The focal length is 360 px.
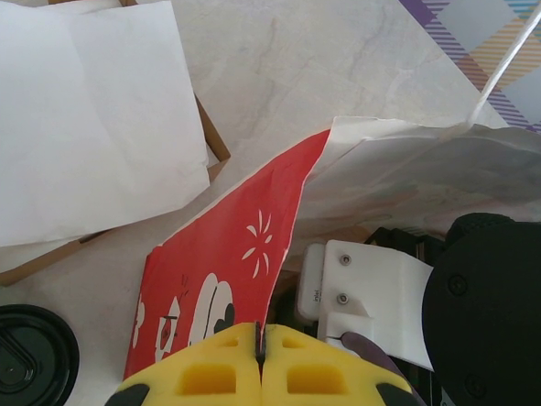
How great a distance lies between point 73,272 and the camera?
29.6 cm

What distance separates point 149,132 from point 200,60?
150 mm

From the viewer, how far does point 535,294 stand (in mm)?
92

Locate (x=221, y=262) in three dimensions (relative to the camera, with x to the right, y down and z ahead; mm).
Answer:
(-19, 24, 142)

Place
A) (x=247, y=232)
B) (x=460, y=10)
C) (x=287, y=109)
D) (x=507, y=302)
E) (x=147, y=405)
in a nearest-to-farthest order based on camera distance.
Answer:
1. (x=147, y=405)
2. (x=507, y=302)
3. (x=247, y=232)
4. (x=287, y=109)
5. (x=460, y=10)

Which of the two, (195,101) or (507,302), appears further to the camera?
(195,101)

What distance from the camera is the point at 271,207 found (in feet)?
0.38

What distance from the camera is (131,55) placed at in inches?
12.46

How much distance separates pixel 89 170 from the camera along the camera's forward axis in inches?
11.15

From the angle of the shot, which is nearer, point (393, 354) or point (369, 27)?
point (393, 354)

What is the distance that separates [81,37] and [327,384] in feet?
1.15

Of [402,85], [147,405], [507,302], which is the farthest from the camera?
[402,85]

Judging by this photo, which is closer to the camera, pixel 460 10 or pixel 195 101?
pixel 195 101

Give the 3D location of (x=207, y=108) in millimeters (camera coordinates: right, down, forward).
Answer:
(-69, -103, 394)

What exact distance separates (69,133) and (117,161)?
44 millimetres

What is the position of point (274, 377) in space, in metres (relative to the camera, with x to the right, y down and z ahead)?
(0.001, 0.032, 0.065)

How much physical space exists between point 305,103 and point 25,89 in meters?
0.30

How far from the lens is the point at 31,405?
9.76 inches

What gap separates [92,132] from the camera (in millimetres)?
293

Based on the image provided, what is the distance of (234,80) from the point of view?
0.42m

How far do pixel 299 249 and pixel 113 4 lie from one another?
0.30 metres

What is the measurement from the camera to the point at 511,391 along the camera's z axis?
94 millimetres

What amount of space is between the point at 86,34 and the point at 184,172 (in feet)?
0.52
